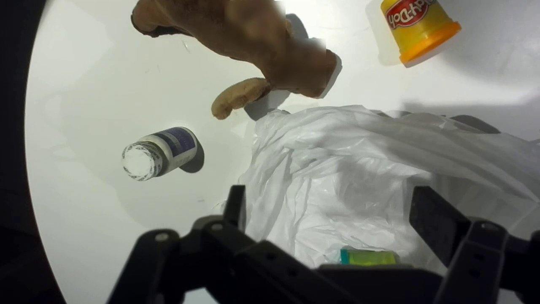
Compute the depth of the point at (x=355, y=59) in camera coordinates. 0.311 m
whats closer to the camera the point at (x=491, y=20) or the point at (x=342, y=271) the point at (x=342, y=271)
Give me the range from the camera to the point at (x=330, y=211). 0.353 m
What's the camera's distance to the point at (x=365, y=136)? 0.256 m
I'd like the distance from the camera to the point at (x=88, y=220). 0.472 m
